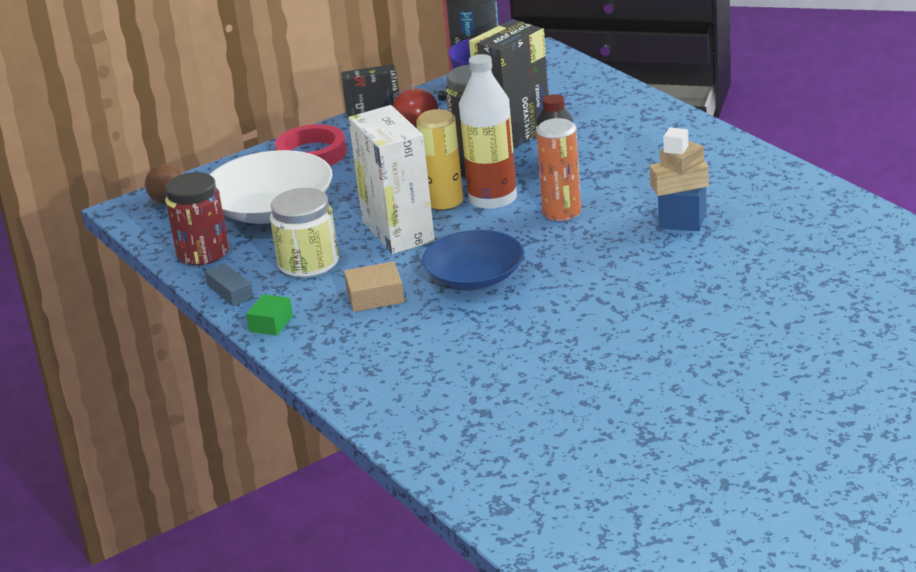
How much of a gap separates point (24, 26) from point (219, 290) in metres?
0.705

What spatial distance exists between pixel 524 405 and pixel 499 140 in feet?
1.614

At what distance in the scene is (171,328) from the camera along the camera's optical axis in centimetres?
326.7

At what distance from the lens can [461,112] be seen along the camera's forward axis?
8.270ft

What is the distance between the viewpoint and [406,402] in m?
2.195

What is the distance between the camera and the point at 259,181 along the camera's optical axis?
8.789 ft

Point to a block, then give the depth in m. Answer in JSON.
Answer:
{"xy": [229, 284], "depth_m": 2.416}

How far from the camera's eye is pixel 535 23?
4.810 m

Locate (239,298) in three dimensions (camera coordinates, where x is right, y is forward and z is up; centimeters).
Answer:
(-28.2, 241.4, -1.6)

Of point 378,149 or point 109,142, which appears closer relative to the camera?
point 378,149

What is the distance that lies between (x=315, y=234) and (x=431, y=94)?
44.2 centimetres

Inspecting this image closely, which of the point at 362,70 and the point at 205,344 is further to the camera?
the point at 205,344

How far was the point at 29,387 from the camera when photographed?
12.777ft

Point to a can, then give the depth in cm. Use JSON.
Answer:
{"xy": [441, 158], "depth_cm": 253.5}

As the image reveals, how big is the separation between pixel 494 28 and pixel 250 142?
667 mm

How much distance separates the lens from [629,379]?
2.195m

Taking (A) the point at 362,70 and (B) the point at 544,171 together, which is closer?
(B) the point at 544,171

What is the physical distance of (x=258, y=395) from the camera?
11.278ft

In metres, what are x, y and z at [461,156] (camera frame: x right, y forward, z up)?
(0.005, 2.637, 0.182)
